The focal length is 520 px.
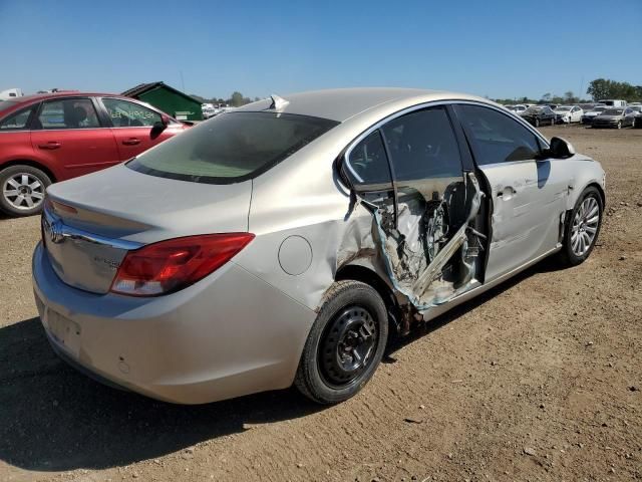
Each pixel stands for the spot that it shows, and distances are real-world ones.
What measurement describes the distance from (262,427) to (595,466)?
1.61m

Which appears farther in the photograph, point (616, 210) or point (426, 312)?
point (616, 210)

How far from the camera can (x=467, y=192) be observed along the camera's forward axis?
3.42 m

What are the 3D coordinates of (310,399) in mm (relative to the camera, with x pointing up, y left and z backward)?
(-842, 56, -2760)

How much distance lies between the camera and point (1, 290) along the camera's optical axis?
446 centimetres

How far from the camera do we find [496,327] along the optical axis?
3762mm

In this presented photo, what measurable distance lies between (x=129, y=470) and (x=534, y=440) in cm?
196

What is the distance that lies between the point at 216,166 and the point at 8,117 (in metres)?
5.45

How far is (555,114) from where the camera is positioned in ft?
133

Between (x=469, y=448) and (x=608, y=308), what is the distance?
7.10 feet

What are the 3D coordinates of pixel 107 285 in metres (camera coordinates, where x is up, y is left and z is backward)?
(-0.20, 0.95, -2.30)

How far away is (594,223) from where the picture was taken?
16.3 feet

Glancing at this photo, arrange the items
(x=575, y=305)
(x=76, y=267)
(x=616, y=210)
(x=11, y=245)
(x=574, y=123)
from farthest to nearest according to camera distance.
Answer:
(x=574, y=123)
(x=616, y=210)
(x=11, y=245)
(x=575, y=305)
(x=76, y=267)

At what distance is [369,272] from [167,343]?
119cm

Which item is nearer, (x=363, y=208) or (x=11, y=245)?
(x=363, y=208)

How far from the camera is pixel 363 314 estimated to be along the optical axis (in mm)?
2848

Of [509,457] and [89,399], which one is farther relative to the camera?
[89,399]

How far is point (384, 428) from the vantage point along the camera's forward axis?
2697 mm

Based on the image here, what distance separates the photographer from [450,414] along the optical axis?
9.19ft

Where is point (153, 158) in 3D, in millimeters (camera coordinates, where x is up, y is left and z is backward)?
(519, 1047, -3246)

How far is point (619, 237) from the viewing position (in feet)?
18.7

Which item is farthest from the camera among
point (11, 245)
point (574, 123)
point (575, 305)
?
point (574, 123)

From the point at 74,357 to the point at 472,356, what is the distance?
2.36 metres
